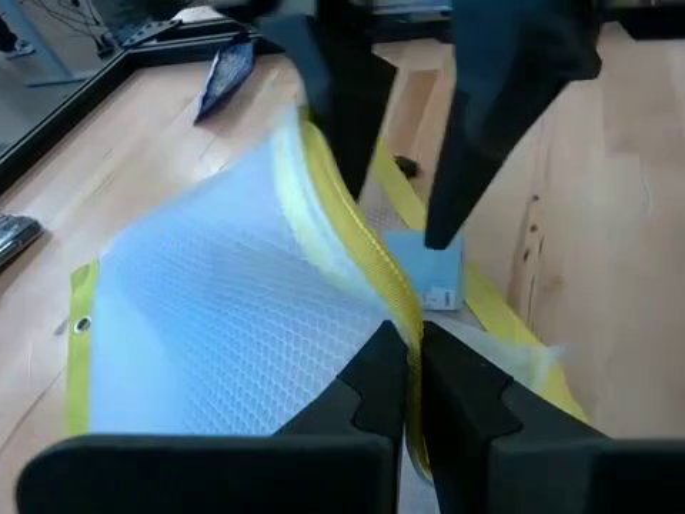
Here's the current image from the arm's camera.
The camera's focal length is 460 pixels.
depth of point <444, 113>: 37.2 cm.
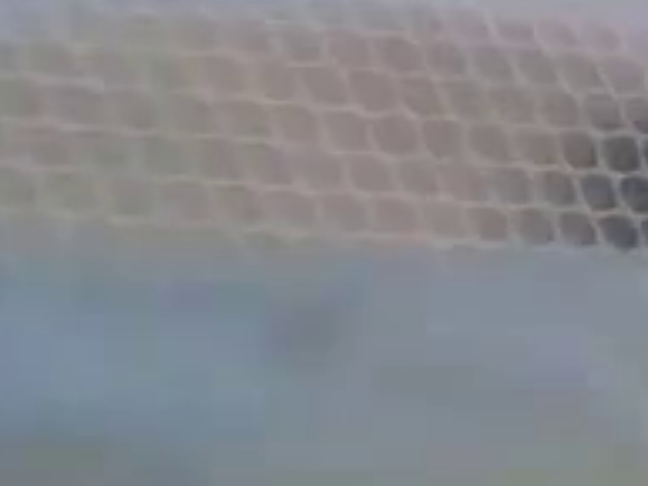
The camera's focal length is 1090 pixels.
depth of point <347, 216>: 12.8 cm.
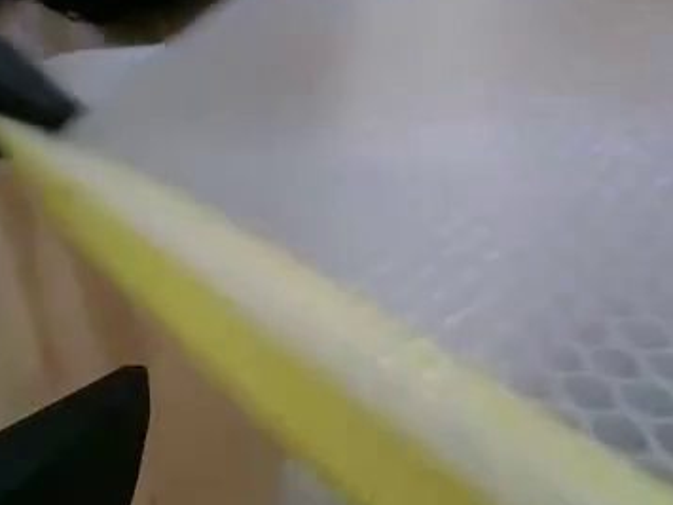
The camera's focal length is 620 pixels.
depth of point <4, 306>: 38.2 cm.
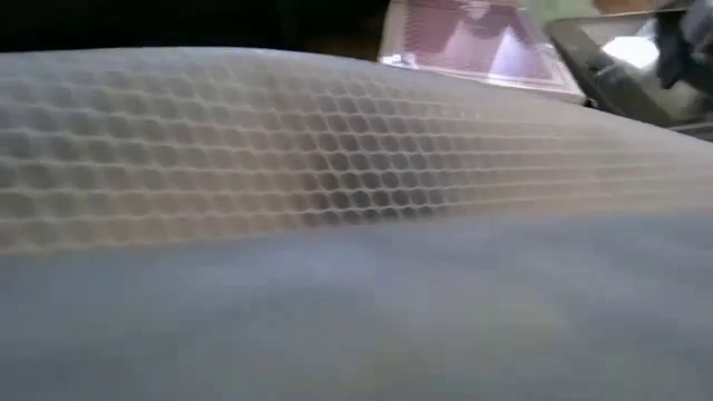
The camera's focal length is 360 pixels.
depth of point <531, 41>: 17.4 cm.
